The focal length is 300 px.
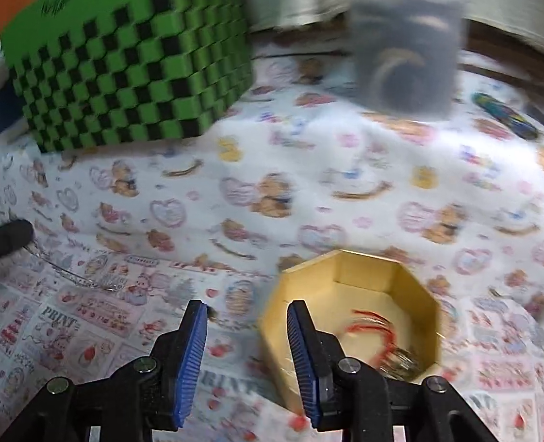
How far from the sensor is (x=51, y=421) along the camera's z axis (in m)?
0.043

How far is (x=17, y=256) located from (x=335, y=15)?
1.635 feet

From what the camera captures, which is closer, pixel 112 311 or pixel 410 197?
pixel 410 197

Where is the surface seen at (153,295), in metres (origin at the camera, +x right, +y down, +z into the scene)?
(-0.108, 0.068, 0.252)

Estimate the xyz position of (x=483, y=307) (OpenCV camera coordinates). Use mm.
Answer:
(191, 74, 209)

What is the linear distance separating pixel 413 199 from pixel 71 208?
12.99 inches

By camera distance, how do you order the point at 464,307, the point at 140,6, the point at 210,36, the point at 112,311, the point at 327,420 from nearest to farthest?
the point at 327,420
the point at 140,6
the point at 210,36
the point at 464,307
the point at 112,311

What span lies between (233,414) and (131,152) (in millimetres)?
207

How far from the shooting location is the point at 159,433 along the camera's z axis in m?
0.151

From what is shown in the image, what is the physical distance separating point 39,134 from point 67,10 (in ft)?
0.394

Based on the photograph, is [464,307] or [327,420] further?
[464,307]

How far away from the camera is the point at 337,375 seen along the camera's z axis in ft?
0.248

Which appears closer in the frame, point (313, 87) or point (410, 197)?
point (410, 197)

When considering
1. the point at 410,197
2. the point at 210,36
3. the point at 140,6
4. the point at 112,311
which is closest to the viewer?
the point at 140,6

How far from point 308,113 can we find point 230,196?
0.274ft

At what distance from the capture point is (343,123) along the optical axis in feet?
0.564

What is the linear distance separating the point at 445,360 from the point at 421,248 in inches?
3.50

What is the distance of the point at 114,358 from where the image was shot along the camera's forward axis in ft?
0.643

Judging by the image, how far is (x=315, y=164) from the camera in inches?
7.46

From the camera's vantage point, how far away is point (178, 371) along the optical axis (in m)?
0.072

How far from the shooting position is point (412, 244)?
21.0 centimetres

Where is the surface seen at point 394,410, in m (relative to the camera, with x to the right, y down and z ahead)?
(0.034, 0.050, 0.063)

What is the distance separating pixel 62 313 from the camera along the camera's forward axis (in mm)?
228
